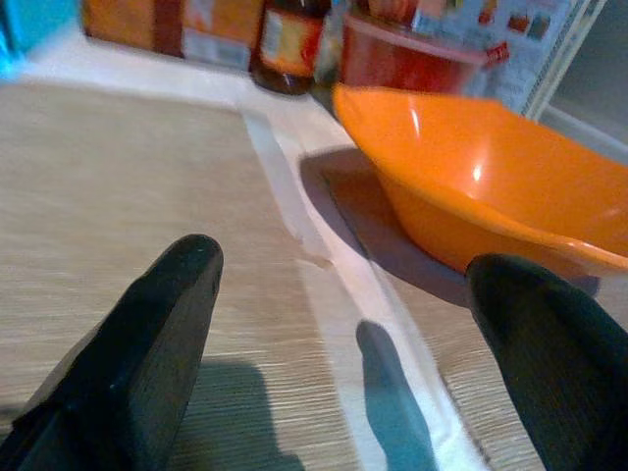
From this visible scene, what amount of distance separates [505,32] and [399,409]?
0.378 metres

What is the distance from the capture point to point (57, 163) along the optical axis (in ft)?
0.662

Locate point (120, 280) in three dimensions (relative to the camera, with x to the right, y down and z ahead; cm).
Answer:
(-7.6, 1.7, 15.2)

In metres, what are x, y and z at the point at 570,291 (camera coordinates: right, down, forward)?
(0.047, 0.011, 0.074)

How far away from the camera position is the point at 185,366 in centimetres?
7.5

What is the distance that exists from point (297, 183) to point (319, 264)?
7.5cm

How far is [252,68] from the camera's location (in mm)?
387

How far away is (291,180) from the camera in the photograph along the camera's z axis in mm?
248

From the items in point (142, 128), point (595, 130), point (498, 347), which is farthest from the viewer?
point (595, 130)

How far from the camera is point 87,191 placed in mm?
190

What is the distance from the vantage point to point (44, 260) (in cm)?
15.0

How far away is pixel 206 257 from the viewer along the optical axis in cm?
8.9

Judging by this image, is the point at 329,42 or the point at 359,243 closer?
the point at 359,243

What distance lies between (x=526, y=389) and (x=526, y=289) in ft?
0.065

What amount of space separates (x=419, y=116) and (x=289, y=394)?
8.00 inches

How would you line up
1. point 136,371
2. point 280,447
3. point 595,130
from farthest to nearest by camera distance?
point 595,130 > point 280,447 > point 136,371

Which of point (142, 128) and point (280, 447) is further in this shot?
point (142, 128)

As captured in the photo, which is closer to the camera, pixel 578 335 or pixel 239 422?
pixel 578 335

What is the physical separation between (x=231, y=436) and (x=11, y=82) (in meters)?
0.283

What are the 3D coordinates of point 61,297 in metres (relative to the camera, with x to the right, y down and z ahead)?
(-0.091, 0.022, 0.139)

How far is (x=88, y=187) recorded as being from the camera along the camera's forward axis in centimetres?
19.2

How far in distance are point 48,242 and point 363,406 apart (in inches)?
5.41

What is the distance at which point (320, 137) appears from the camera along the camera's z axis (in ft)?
1.038
